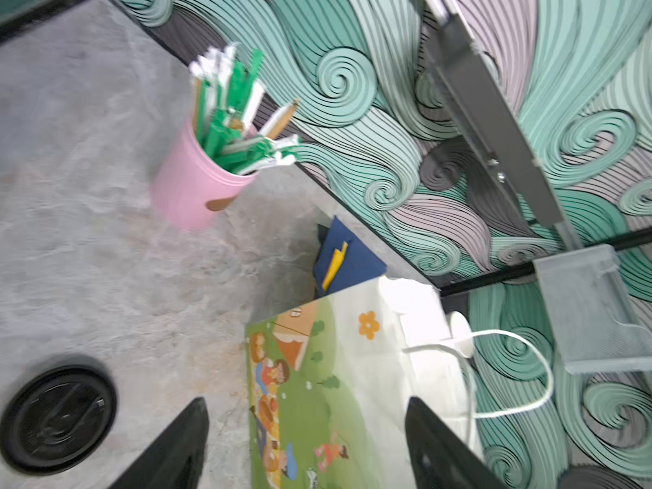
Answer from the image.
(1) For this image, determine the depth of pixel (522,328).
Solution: 83.7 cm
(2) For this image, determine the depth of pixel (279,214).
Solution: 57.6 cm
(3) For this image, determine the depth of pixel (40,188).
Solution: 30.9 cm
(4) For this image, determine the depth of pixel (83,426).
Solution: 24.9 cm
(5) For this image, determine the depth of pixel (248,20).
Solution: 50.4 cm
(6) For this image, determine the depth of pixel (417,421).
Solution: 8.6 cm
